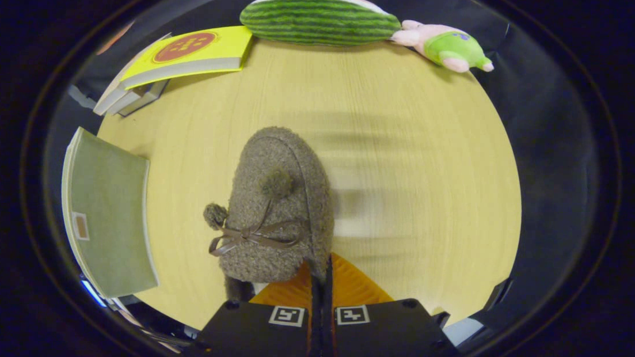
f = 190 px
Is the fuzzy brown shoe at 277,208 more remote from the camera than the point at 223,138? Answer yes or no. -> No.
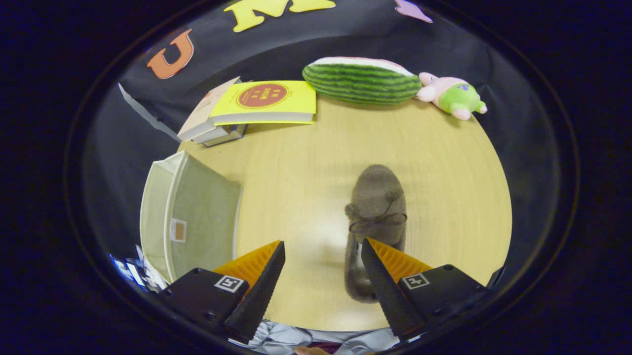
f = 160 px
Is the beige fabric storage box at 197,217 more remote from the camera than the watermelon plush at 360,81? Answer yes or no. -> No.
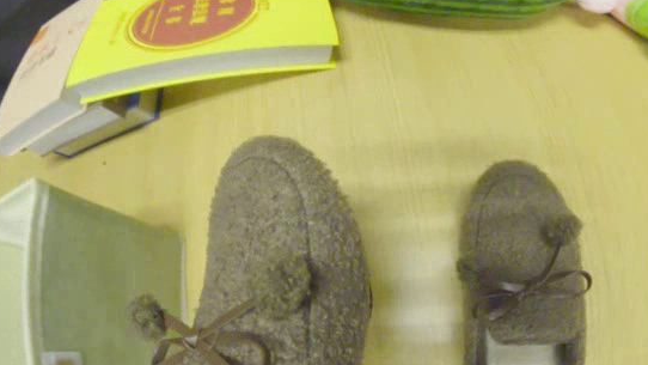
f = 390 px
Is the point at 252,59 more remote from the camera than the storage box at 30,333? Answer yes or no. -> Yes.
